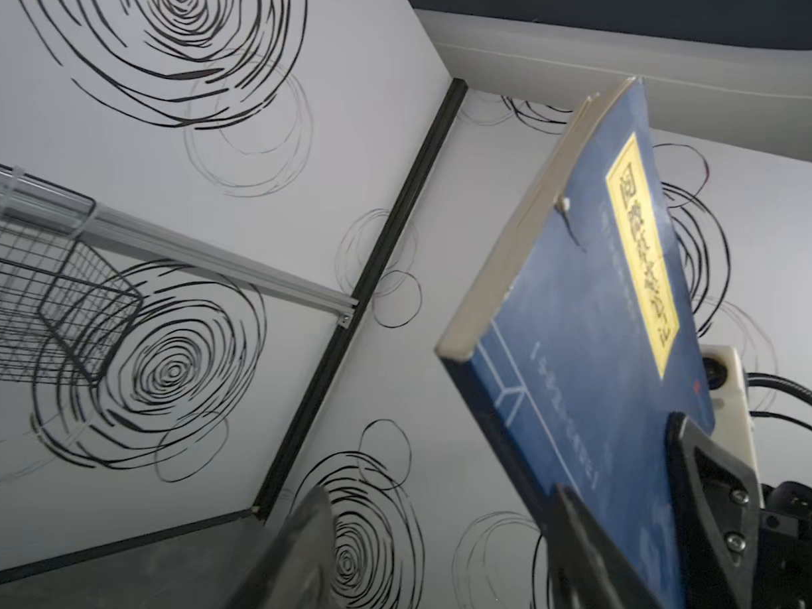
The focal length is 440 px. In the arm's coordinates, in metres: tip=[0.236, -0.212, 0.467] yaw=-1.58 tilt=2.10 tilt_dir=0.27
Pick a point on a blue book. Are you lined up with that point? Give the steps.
Blue book: at (568, 344)
Spot straight below the gripper: (439, 508)
Error right in the image ≈ 0.016 m
Error up in the image ≈ 0.011 m
Image right, in the arm's axes = (cos(yaw), sin(yaw)) = (cos(-1.58), sin(-1.58)) = (-0.009, -1.000)
Image up, in the arm's axes = (-sin(yaw), cos(yaw)) = (1.000, -0.009)
Move = error right × image right + error up × image up = 0.016 × (-0.009, -1.000) + 0.011 × (1.000, -0.009) = (0.011, -0.016) m
Goal = tip + move = (0.236, -0.212) + (0.011, -0.016) = (0.247, -0.228) m
Distance to move = √(0.011² + (-0.016)²) = 0.019 m
Lined up (within 0.02 m)? 0.019 < 0.02, so yes
